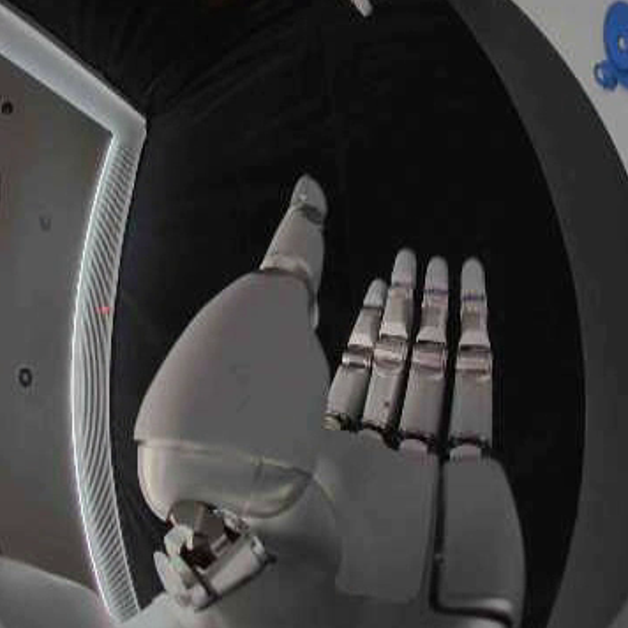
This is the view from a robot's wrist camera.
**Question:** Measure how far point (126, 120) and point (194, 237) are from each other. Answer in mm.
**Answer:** 1071

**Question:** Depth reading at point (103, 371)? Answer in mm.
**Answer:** 941

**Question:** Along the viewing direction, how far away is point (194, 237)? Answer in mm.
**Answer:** 885

